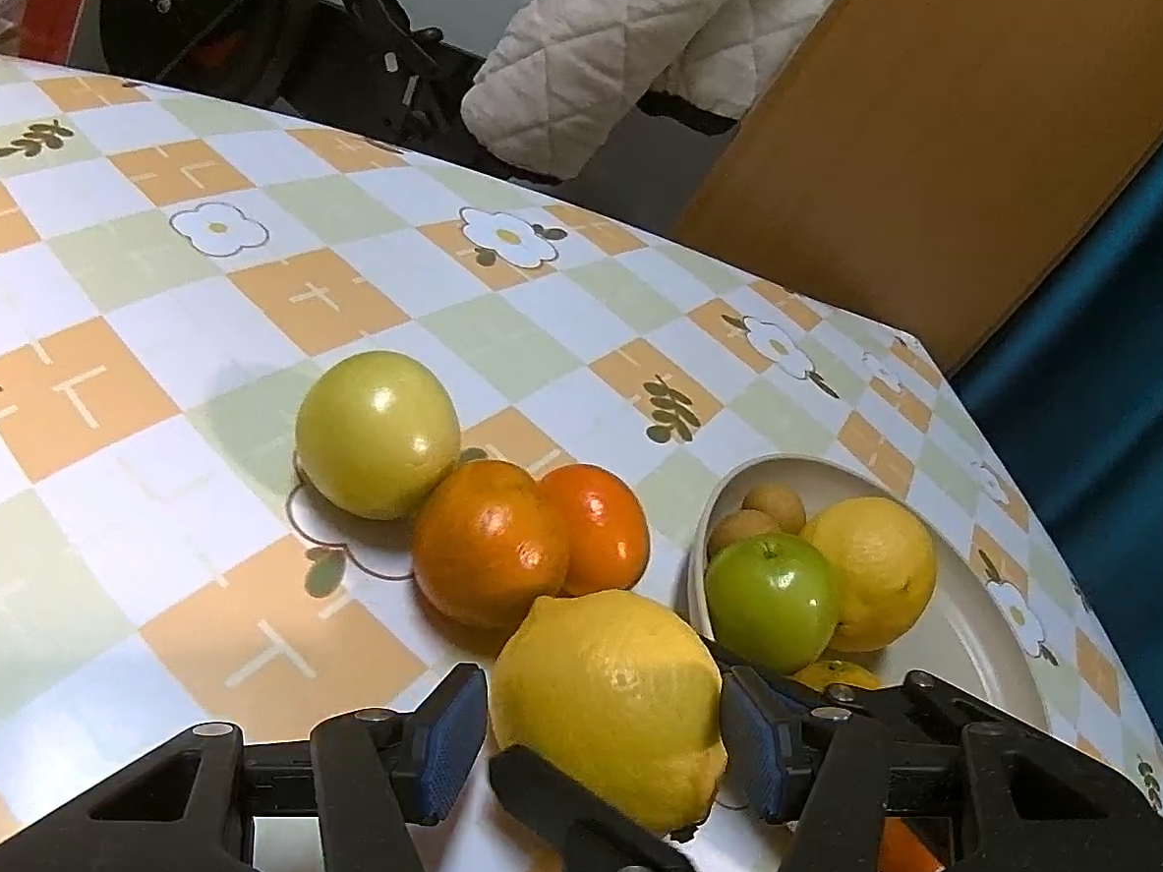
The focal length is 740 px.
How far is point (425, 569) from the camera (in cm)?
19.3
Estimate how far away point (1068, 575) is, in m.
0.483
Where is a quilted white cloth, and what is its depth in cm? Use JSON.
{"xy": [677, 12], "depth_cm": 62.8}
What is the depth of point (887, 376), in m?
0.530
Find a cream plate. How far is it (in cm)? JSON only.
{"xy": [992, 641], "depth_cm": 31.7}
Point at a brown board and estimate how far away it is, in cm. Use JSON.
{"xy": [1012, 90], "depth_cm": 49.8}
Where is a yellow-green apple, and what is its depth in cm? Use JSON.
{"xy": [377, 435], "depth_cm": 18.9}
